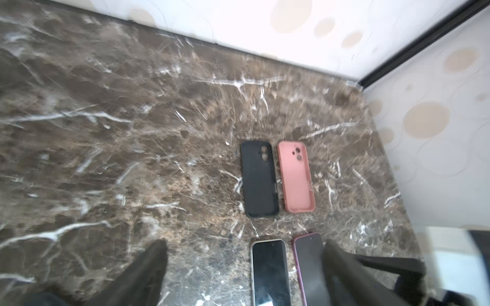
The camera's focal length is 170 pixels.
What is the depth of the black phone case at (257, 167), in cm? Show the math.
Real span ≈ 14.7 cm
Edge pixels: (255, 141), (262, 216)
Apparent span = √((262 − 255)² + (216 − 141)²) = 75 px
Distance = focal length × real span ÷ apparent span = 170 × 14.7 ÷ 75 = 33.3 cm
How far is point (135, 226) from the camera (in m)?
0.26
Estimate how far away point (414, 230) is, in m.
0.54
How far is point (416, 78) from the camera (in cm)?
54.8
